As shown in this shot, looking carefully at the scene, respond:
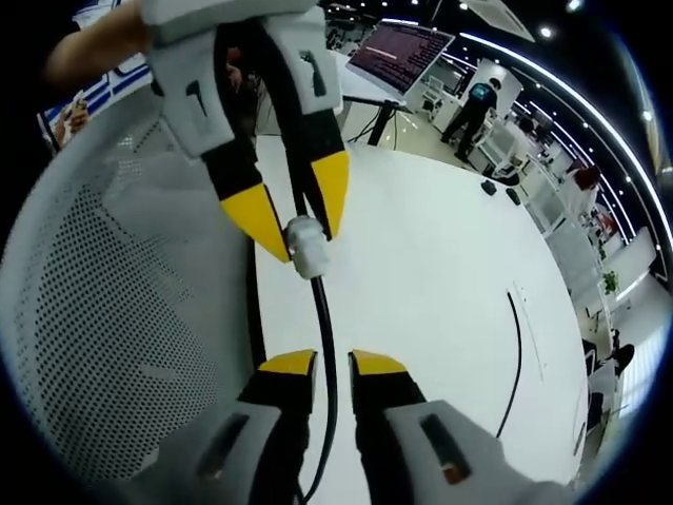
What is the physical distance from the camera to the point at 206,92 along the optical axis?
0.06 m

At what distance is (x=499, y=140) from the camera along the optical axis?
1.88 meters

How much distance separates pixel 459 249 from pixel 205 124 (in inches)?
18.39

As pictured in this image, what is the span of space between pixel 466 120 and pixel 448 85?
2.50 metres

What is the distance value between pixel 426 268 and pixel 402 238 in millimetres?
65

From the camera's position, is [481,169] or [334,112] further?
[481,169]

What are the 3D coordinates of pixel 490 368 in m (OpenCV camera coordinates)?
(0.266, 0.199, 0.278)

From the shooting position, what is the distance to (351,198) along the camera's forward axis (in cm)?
39.5

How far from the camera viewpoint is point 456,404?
0.23 metres

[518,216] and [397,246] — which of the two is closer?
[397,246]

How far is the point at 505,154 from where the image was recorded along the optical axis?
1853mm

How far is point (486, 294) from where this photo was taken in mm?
367

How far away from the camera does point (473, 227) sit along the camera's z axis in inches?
18.97

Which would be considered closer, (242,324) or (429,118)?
(242,324)

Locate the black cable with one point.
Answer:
[323, 315]

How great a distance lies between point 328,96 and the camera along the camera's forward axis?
85mm

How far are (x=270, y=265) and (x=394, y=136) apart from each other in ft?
9.03

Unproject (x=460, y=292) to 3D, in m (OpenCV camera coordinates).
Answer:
(0.222, 0.071, 0.349)
